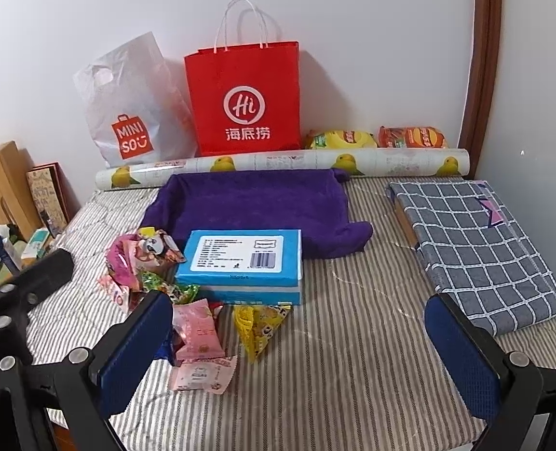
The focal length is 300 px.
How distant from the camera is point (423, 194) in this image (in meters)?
0.494

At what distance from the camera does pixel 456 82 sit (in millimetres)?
605

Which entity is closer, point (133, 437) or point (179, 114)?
point (133, 437)

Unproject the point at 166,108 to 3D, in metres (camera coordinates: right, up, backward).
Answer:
(-0.242, 0.245, -0.564)

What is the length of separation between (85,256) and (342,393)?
0.482 metres

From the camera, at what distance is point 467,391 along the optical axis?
0.068 metres

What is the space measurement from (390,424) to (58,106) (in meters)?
1.040

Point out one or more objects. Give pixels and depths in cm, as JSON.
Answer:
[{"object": "striped table", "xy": [342, 386], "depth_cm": 28.5}]

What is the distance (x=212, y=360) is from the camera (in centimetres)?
30.4

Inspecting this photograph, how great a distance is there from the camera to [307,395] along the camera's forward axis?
28.1 cm

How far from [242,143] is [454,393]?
59.1 cm

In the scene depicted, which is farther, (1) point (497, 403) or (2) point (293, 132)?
(2) point (293, 132)

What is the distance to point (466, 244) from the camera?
0.399 m

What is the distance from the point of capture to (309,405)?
0.272 m

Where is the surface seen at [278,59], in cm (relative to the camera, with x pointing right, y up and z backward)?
(-0.3, 31.5, -50.4)

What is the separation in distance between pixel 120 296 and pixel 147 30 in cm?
60.1

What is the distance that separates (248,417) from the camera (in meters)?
0.265

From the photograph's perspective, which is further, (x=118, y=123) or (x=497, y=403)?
(x=118, y=123)
